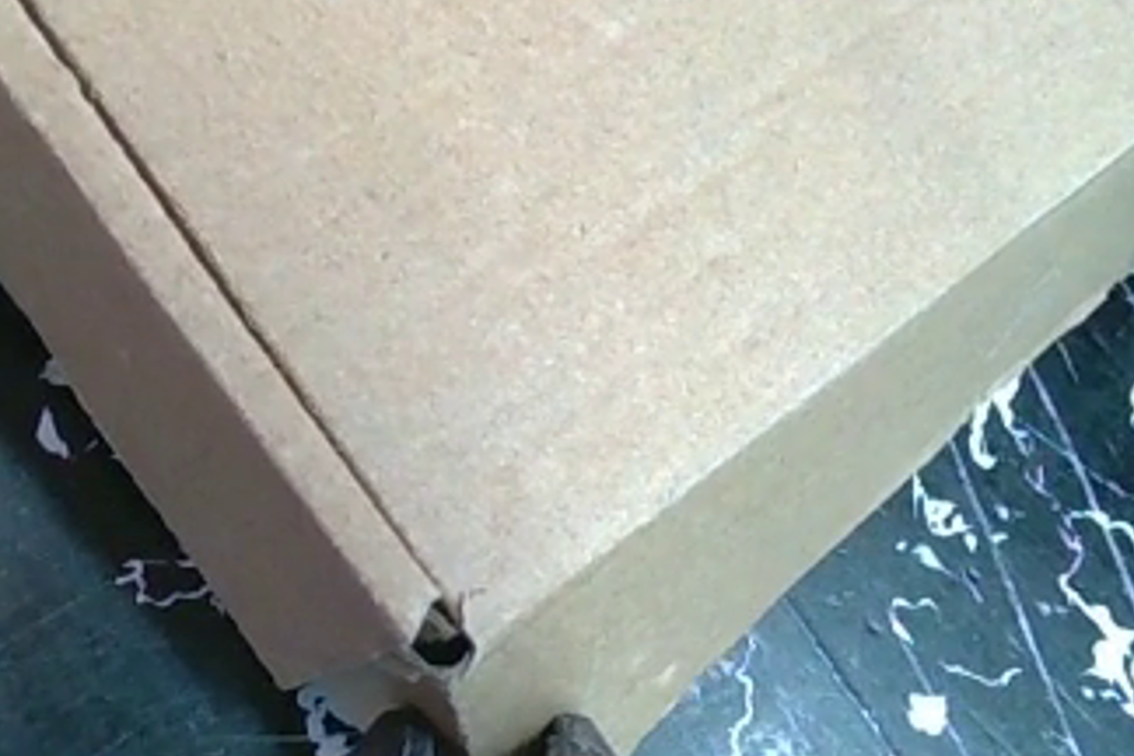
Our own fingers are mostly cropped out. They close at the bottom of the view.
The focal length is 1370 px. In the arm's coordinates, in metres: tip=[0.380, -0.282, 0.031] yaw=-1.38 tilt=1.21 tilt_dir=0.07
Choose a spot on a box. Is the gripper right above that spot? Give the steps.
Box: pixel (523, 159)
Going straight down, the gripper lands at: (484, 753)
Gap right in the picture ~ -0.008 m, after correcting for the viewing angle (in raw pixels, the point is right of the landing spot)
Gap up in the picture ~ 0.053 m
Picture right, in the arm's axes = (cos(yaw), sin(yaw)) = (cos(-1.38), sin(-1.38)) = (0.190, -0.982)
Picture up, in the arm's axes = (-sin(yaw), cos(yaw)) = (0.982, 0.190)
Move = gap right * picture right + gap up * picture up = -0.008 * (0.190, -0.982) + 0.053 * (0.982, 0.190) = (0.051, 0.018) m
New position = tip + move = (0.380, -0.282) + (0.051, 0.018) = (0.431, -0.264) m
Length of the move = sqrt(0.051**2 + 0.018**2) = 0.054 m
Lined up (within 0.02 m)? 0.054 >= 0.02, so no
